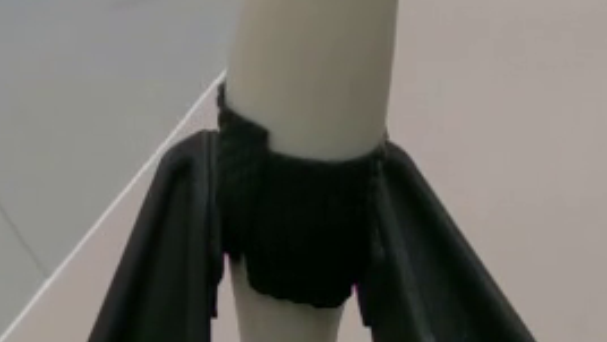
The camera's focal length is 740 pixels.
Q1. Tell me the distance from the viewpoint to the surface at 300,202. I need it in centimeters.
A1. about 9.2 centimeters

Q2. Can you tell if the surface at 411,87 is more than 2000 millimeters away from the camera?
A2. no

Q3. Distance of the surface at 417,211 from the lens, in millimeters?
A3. about 96 millimeters

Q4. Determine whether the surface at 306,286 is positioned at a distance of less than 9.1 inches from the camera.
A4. yes

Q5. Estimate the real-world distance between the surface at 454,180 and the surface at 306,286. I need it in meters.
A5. about 0.519 meters

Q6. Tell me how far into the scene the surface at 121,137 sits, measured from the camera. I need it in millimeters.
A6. about 765 millimeters

